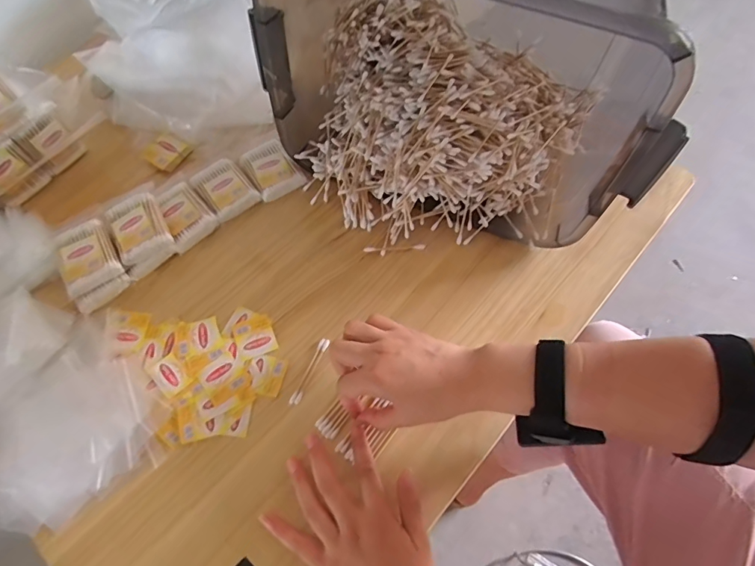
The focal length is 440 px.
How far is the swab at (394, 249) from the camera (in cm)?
50.8
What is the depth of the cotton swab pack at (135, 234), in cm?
48.8
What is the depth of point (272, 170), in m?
0.539
